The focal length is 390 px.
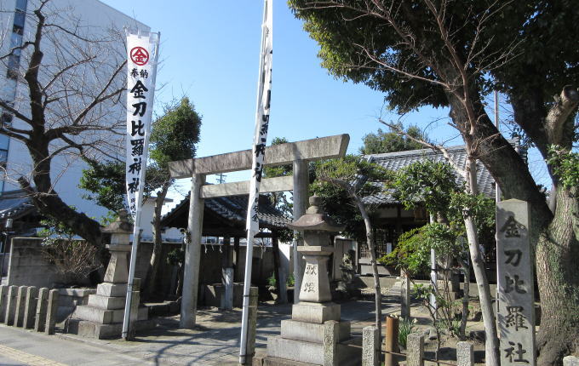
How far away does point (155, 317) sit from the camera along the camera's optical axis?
11453mm

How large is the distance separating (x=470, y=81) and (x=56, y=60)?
37.8 feet

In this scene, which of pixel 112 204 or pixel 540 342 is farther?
pixel 112 204

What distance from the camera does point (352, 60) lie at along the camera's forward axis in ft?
30.0

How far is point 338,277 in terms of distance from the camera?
19.9 meters

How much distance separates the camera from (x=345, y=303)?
15.3 metres

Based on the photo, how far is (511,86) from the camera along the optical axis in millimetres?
8000

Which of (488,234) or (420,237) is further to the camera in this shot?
(488,234)

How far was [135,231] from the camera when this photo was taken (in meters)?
8.72

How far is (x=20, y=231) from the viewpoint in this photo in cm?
1833

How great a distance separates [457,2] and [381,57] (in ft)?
6.82

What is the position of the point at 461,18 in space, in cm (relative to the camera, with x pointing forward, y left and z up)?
(770, -339, 325)

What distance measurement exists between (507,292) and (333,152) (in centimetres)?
376

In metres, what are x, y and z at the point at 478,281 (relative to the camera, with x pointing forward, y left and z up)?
(5.11, -2.48, -1.29)

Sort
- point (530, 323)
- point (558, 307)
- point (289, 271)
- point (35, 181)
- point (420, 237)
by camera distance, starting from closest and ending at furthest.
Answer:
point (530, 323) → point (558, 307) → point (420, 237) → point (35, 181) → point (289, 271)

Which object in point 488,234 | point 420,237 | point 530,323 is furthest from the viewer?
point 488,234

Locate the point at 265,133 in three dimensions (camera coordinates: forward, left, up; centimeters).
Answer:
(725, 45, 93)

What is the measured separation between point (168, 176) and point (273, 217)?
4.76m

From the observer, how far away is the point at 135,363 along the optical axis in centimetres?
689

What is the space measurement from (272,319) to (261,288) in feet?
18.4

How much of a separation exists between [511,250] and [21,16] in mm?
31644

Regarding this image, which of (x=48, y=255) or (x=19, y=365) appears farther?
(x=48, y=255)

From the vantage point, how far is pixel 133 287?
8.81m
